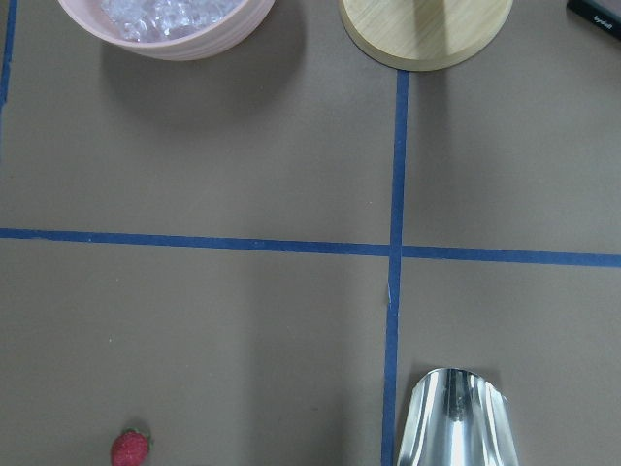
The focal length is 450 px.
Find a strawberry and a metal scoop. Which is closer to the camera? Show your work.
Strawberry: pixel (130, 449), depth ≈ 38.8 cm
Metal scoop: pixel (458, 426), depth ≈ 35.2 cm
Depths: 35.2 < 38.8
Closer: metal scoop
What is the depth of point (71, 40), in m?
0.45
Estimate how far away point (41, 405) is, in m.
0.42
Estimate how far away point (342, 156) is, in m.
0.40
